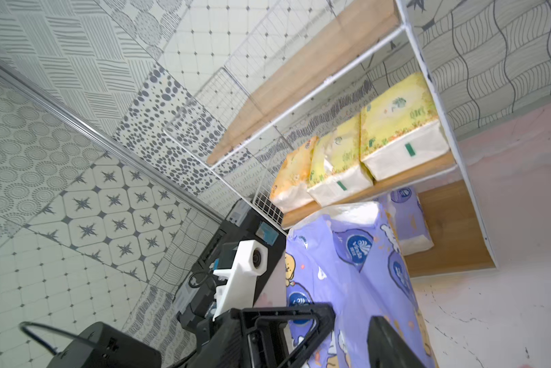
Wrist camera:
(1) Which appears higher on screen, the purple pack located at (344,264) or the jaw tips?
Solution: In the photo, the purple pack located at (344,264) appears higher than the jaw tips.
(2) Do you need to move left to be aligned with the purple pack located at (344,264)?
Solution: No
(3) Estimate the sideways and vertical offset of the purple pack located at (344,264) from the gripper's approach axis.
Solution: Go 3.2 cm right and 3.6 cm down.
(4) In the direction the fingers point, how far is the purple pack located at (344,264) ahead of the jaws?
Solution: Around 7.8 cm to go.
